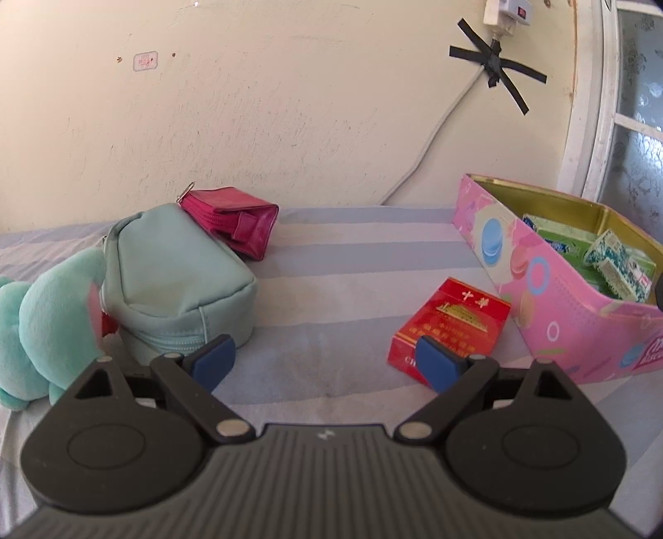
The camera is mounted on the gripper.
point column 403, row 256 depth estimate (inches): 11.8
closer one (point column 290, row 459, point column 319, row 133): point column 290, row 459
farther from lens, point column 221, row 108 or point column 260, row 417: point column 221, row 108
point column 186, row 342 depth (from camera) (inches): 5.9
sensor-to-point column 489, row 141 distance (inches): 16.6
